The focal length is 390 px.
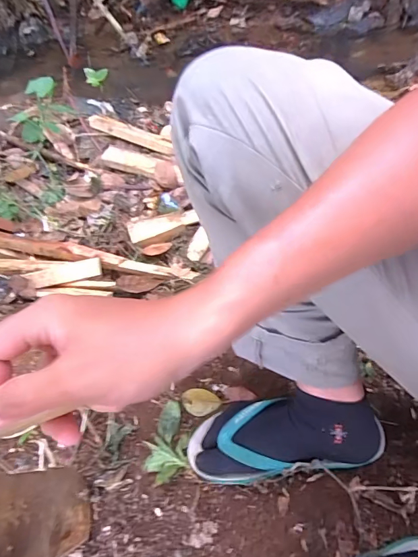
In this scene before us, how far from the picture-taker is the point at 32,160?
3.829ft

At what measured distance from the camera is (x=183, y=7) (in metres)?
1.920

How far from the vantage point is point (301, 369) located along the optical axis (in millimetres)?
457

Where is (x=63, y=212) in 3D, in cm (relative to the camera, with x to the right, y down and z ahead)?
(-39.5, -17.8, 105.0)

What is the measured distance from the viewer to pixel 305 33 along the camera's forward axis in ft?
6.212

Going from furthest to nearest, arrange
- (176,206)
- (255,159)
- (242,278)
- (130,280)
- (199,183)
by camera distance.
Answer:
(176,206) > (130,280) > (199,183) > (255,159) > (242,278)

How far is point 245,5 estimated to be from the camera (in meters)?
1.912

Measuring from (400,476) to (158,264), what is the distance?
61.9cm

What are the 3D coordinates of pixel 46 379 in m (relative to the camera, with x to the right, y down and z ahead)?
(-0.084, 0.052, 0.200)

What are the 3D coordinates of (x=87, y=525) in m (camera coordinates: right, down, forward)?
(-0.155, 0.316, 0.496)

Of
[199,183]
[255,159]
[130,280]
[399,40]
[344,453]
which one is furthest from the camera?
[399,40]

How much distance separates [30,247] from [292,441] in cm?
72.5

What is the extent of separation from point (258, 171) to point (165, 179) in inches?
33.36

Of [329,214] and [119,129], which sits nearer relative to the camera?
[329,214]

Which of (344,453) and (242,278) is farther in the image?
(344,453)

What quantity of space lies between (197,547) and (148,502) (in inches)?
3.27

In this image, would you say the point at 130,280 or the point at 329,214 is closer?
the point at 329,214

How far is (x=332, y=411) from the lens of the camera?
52.9 centimetres

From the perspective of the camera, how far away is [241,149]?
32.7 centimetres

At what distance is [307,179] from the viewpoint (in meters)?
0.314

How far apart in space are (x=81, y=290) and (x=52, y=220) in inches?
11.07

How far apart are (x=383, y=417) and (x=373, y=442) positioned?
0.078 metres

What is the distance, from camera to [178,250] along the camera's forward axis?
0.953 metres
